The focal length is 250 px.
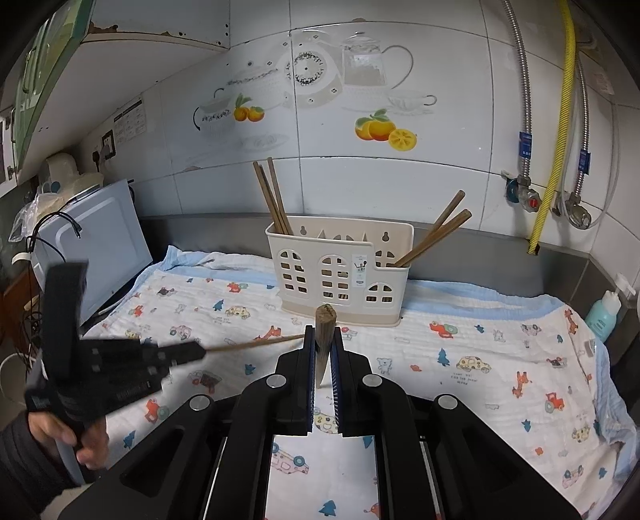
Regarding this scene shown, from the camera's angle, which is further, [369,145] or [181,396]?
[369,145]

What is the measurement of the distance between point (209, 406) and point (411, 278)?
429 millimetres

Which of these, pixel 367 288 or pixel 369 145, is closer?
pixel 367 288

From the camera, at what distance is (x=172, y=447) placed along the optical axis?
4.9 cm

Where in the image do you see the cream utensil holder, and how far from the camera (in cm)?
[338, 268], 31.6 cm

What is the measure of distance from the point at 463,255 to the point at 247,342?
1.278 feet

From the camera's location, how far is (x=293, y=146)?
1.280 ft

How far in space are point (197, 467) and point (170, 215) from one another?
649 millimetres

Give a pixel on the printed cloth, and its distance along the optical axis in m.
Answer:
[500,361], 0.270 m

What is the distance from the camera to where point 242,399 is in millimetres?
68

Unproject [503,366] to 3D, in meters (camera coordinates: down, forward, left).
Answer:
(0.135, 0.261, -0.264)

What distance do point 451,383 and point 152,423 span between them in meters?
0.395

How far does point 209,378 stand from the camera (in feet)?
0.957

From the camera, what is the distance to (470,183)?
336mm

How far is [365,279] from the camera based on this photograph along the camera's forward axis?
1.038ft

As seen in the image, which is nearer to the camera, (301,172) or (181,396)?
(181,396)

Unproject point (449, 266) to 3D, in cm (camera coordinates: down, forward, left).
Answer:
(-1.0, 40.4, -23.7)

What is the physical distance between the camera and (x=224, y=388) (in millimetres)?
279

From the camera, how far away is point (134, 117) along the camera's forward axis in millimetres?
410

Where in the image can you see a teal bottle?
(603, 311)
